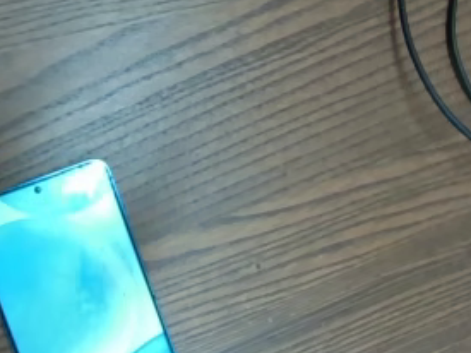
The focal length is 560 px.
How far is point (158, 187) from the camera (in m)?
0.312
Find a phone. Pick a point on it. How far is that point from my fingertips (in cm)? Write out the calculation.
Where the fingertips would meet: pixel (208, 326), depth ≈ 9.5 cm
Phone: pixel (53, 245), depth ≈ 28.5 cm
Ahead = object depth − fingertip depth = 28.5 − 9.5 = 19.0 cm
Right of the fingertips ≈ -8.1 cm
Down from the fingertips ≈ 2.6 cm
Distance = √(ahead² + right² + down²) = √(19.0² + (-8.1)² + 2.6²) = 20.8 cm
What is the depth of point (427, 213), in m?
0.366
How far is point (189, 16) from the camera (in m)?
0.322
